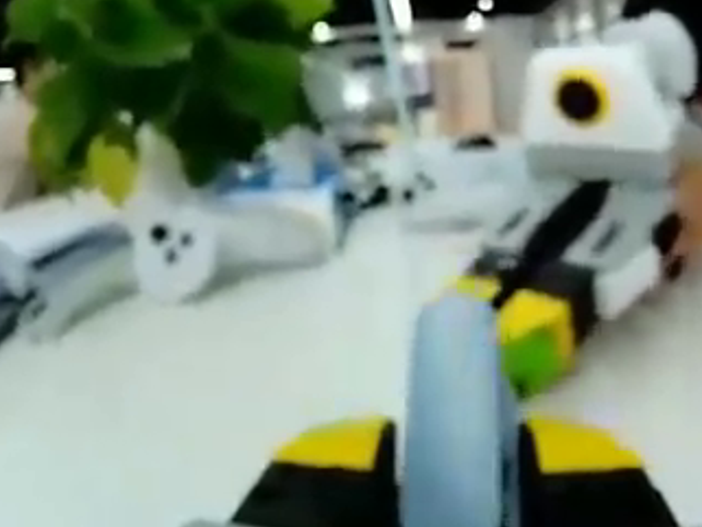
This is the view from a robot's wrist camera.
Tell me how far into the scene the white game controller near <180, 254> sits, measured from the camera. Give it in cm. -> About 29.4 cm
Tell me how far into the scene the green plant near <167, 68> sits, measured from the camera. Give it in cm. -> About 28.4 cm
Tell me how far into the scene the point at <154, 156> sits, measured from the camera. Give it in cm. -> About 33.9 cm
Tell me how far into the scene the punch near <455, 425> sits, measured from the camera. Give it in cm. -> About 9.0 cm
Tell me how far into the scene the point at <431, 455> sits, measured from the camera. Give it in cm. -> About 8.6 cm
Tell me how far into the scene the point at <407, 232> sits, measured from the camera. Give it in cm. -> About 40.0 cm
